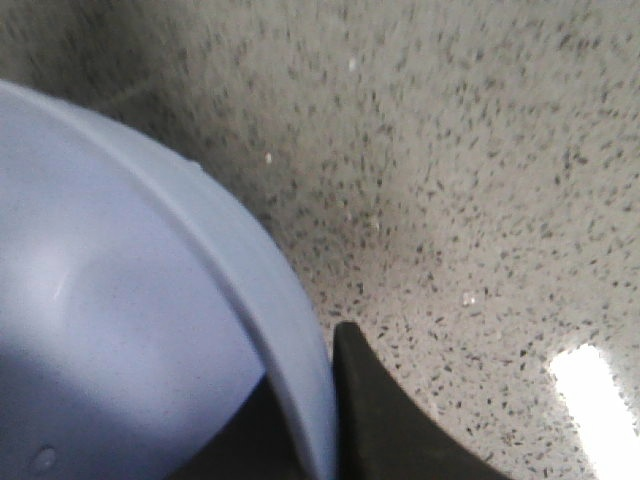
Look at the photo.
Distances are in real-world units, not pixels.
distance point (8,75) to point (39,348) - 3.8 inches
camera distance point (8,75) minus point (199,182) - 3.1 inches
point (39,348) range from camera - 6.2 inches
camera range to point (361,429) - 2.9 inches
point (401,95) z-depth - 6.6 inches
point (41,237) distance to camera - 5.9 inches
